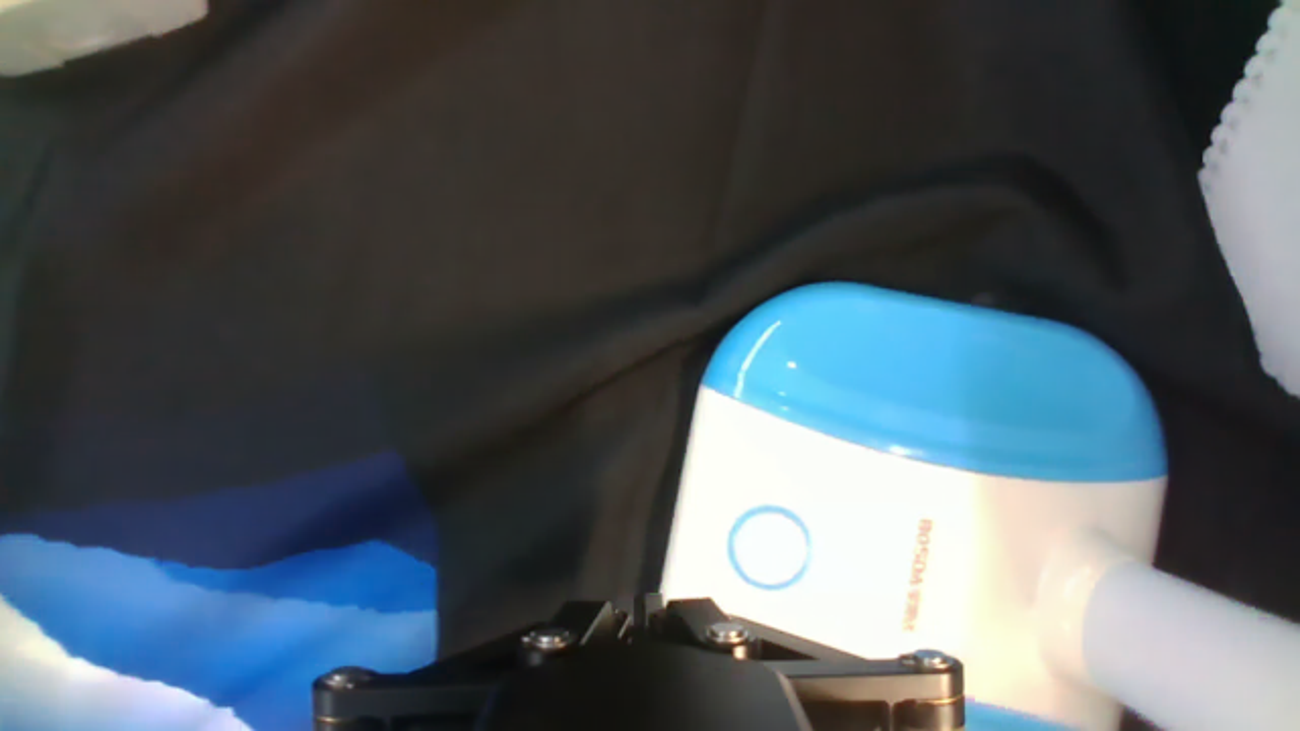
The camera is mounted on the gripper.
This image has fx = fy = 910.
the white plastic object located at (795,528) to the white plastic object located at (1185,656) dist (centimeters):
10.6
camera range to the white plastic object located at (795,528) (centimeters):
28.3
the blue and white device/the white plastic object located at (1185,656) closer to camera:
white plastic object
